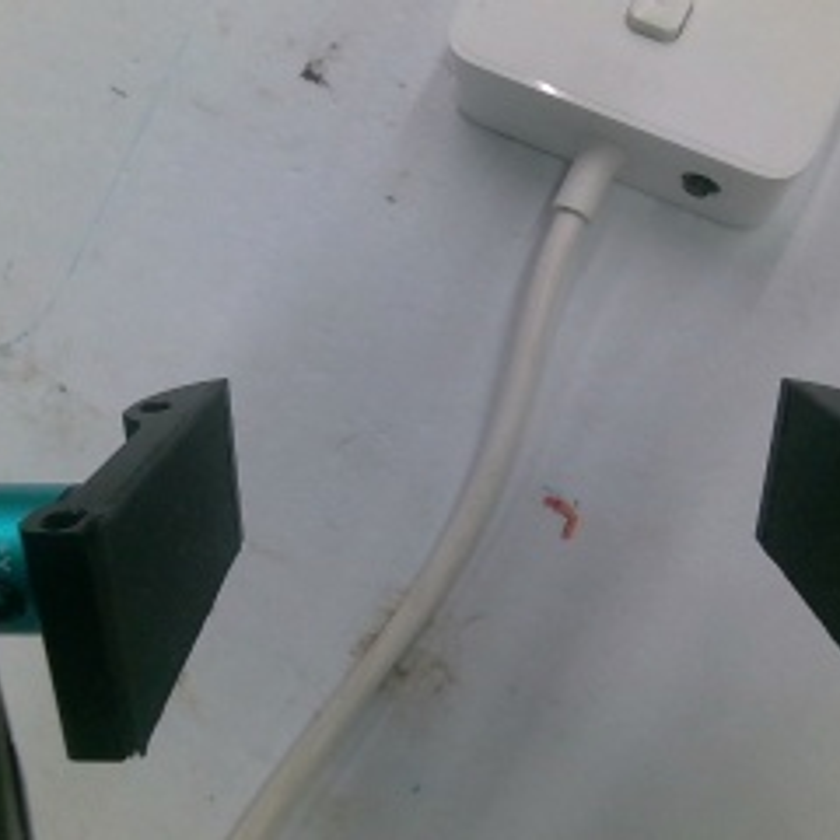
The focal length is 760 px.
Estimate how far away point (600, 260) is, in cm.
19.1
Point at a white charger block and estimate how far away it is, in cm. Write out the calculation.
Location: (715, 96)
Edge pixels: (467, 113), (834, 113)
Span in the image = 834 − 467 = 367 px
True span ≈ 8.4 cm
Distance = focal length × true span / span in the image = 760 × 8.4 / 367 = 17.4 cm
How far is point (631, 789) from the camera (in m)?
0.179
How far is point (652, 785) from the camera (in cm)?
17.8
